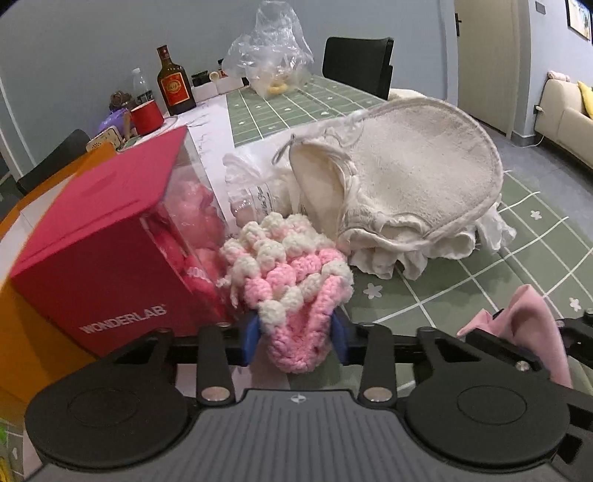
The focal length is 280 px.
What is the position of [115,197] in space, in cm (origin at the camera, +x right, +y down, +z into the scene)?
(-9.1, -2.7, 11.4)

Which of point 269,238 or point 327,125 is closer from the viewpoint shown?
point 269,238

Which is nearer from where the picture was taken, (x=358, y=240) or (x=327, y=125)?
(x=358, y=240)

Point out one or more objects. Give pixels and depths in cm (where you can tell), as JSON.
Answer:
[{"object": "red cup", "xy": [146, 117], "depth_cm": 65.6}, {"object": "cream terry mitt", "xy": [408, 174], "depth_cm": 18.9}, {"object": "clear plastic bag", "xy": [274, 56]}, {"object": "brown bottle", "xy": [174, 82], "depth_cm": 70.3}, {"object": "black chair", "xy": [358, 63], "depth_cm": 62.1}, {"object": "red box", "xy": [100, 237], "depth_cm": 9.9}]

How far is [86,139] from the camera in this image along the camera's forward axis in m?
0.723

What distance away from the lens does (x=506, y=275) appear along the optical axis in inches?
6.83

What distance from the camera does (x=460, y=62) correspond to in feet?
6.496

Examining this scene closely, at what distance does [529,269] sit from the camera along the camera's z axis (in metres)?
0.170

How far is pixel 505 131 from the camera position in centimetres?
202.5

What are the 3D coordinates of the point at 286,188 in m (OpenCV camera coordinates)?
(-0.009, -0.049, 0.212)

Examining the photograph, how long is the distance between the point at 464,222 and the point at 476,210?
0.51 inches

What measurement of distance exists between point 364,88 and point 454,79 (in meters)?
1.035

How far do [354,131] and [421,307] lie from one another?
0.150m

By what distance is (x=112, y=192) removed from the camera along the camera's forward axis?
12.0cm

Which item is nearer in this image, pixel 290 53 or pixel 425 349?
pixel 425 349

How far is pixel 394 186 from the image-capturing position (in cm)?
19.0

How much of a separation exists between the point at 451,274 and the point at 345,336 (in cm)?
12.9

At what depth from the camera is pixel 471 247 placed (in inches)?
6.34
